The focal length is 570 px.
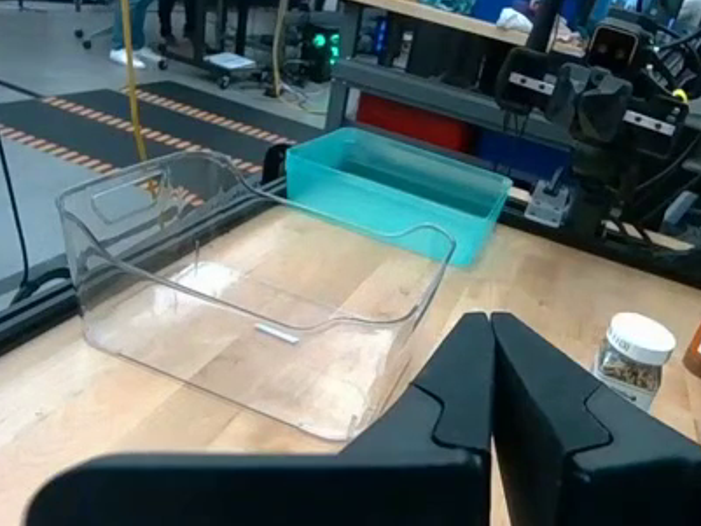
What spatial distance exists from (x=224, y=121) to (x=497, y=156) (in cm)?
191.9

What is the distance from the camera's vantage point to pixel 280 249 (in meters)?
0.616

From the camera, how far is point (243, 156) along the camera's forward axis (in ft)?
10.526

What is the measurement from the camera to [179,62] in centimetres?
466.3

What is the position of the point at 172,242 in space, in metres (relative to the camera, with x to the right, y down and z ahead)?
(-0.158, -0.020, 0.538)

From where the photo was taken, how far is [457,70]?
270.6 cm

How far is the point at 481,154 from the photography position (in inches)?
98.31

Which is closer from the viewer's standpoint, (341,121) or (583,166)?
(583,166)

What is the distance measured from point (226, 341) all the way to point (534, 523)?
415 mm

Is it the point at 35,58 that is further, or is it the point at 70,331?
the point at 35,58

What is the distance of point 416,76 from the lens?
2489 millimetres

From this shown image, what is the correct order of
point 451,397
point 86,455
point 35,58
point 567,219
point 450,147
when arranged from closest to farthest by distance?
point 451,397 → point 86,455 → point 567,219 → point 450,147 → point 35,58

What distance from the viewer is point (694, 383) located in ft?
1.685

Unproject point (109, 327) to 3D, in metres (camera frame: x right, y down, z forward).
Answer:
(-0.180, 0.049, 0.459)

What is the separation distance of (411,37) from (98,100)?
2032 mm

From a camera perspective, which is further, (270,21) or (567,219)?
(270,21)

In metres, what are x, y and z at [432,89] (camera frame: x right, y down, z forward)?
(0.351, -0.736, 2.365)

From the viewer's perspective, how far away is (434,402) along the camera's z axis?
0.228ft

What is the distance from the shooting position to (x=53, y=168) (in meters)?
2.685

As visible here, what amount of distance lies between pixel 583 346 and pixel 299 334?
0.277m

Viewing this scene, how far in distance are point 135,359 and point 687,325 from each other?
1.872 feet

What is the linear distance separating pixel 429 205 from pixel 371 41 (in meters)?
2.173

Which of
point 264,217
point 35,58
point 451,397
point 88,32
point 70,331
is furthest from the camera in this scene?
point 88,32
